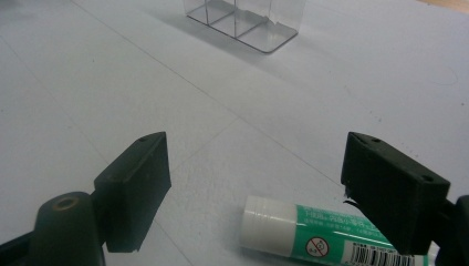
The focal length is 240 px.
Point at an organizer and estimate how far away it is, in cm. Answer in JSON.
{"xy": [261, 22], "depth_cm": 22.0}
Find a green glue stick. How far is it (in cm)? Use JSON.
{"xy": [303, 233], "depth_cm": 11.5}
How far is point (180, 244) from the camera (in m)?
0.135
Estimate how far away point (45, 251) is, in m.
0.046
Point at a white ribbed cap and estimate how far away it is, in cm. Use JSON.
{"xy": [269, 216], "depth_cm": 12.1}
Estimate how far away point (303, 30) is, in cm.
26.8
